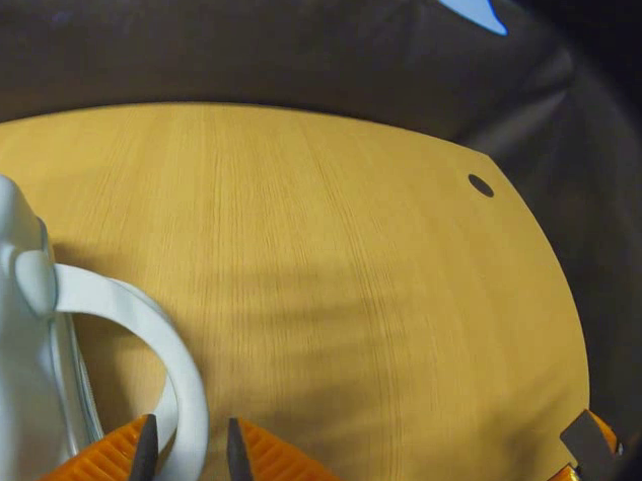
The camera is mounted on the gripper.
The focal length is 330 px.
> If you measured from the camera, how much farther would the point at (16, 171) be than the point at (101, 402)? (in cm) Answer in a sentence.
The point at (16, 171) is farther from the camera than the point at (101, 402) by 11.0 centimetres.
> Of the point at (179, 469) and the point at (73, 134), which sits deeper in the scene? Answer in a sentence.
Of the two, the point at (179, 469) and the point at (73, 134), the farther is the point at (73, 134).
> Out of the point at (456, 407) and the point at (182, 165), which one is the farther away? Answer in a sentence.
As for the point at (456, 407) and the point at (182, 165), the farther away is the point at (182, 165).
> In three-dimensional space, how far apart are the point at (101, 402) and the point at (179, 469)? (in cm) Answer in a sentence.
Going straight from the point at (101, 402) to the point at (179, 469) covers 9.1 centimetres.
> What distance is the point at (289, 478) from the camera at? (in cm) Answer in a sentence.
The picture puts the point at (289, 478) at a depth of 8.5 centimetres.
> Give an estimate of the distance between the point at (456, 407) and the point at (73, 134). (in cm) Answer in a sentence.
The distance of the point at (456, 407) from the point at (73, 134) is about 58.2 centimetres.
